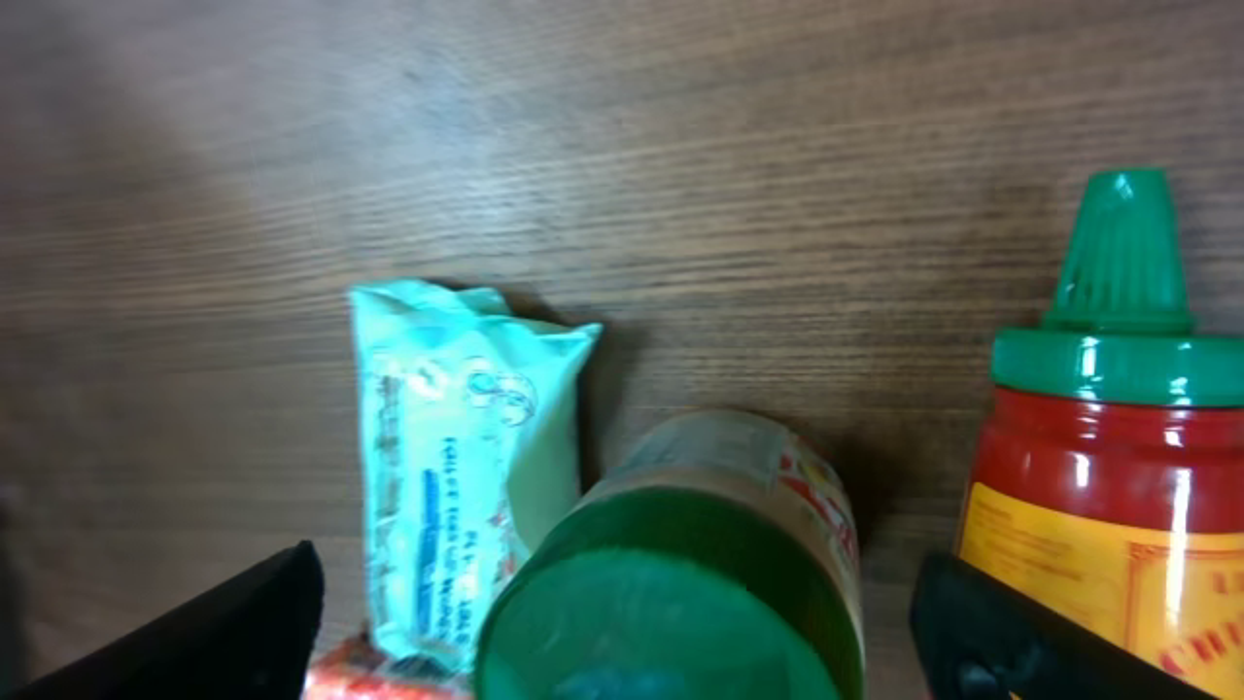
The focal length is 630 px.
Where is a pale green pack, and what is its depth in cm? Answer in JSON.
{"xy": [469, 370], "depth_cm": 16.6}
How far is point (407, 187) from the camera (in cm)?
19.8
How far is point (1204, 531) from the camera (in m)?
0.104
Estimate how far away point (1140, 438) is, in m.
0.108
